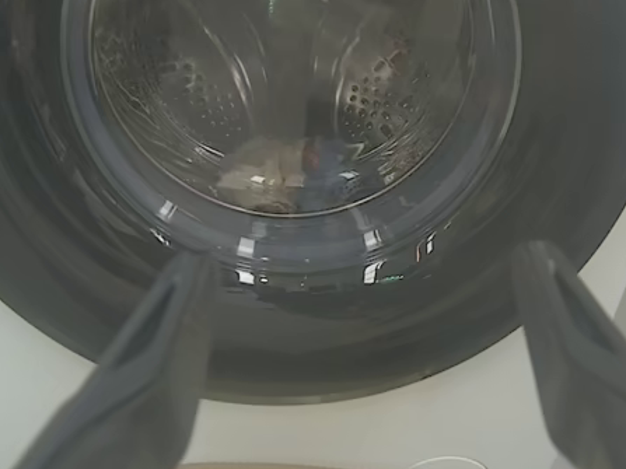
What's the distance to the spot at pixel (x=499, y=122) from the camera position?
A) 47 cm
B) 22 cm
A
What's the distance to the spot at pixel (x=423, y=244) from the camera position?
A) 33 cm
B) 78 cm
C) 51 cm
C
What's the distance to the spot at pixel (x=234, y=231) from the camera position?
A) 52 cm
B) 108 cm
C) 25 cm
A
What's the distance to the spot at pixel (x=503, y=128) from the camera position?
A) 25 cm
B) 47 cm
B
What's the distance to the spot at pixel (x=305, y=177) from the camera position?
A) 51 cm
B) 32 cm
A
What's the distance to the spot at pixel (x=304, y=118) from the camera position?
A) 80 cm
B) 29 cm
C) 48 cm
C
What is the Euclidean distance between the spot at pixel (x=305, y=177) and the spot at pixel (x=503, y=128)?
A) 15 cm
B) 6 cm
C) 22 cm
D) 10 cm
A
